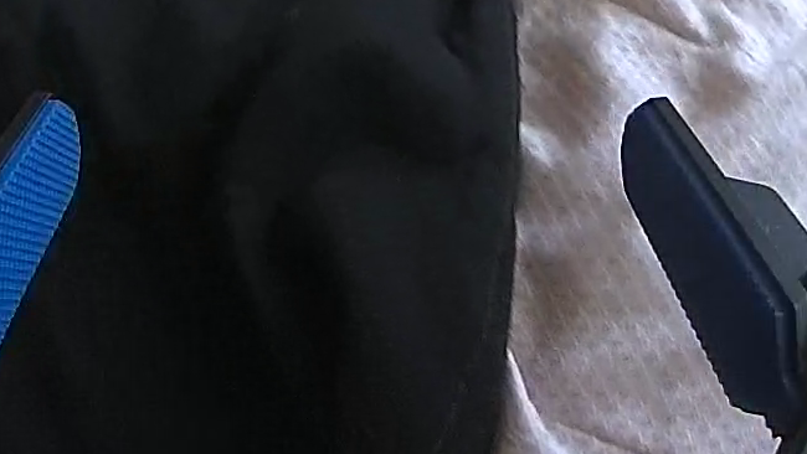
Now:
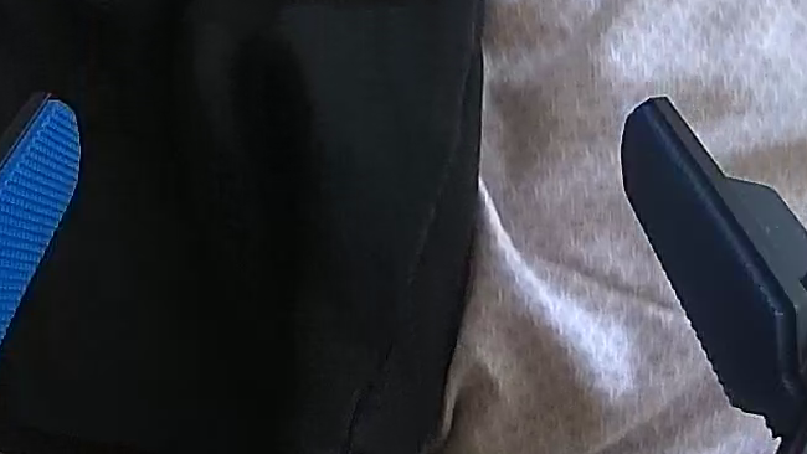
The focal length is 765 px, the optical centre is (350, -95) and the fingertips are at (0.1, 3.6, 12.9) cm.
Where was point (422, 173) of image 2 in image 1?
[454, 349]
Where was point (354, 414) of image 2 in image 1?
out of view
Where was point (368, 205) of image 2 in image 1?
[400, 383]
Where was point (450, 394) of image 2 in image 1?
out of view
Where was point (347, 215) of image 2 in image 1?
[379, 392]
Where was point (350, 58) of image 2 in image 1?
[384, 237]
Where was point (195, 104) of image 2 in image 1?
[226, 271]
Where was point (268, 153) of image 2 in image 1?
[301, 324]
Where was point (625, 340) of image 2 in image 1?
out of view
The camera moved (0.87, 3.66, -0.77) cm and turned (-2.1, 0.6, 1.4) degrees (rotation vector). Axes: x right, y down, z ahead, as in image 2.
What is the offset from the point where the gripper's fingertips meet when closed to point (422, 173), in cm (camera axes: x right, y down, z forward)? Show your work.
Match in image 1: (454, 349)
Lens distortion: too large to triangulate
Depth by eye: about 16.5 cm
Right of the camera: about 1.6 cm
Down from the camera: about 6.1 cm
Offset = (right, down, depth) - fingertips = (1.6, 6.1, 16.5) - (0.1, 3.6, 12.9) = (1.5, 2.5, 3.6) cm
Between the fingers? no
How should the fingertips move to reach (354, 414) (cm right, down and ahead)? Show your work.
Match in image 1: out of view, so can't triangulate
Depth by eye: about 14.0 cm
Right of the camera: about 0.1 cm
Down from the camera: about 11.2 cm
Offset = (right, down, depth) - fingertips = (0.1, 11.2, 14.0) - (0.1, 3.6, 12.9) = (0.0, 7.6, 1.1) cm
Between the fingers? no
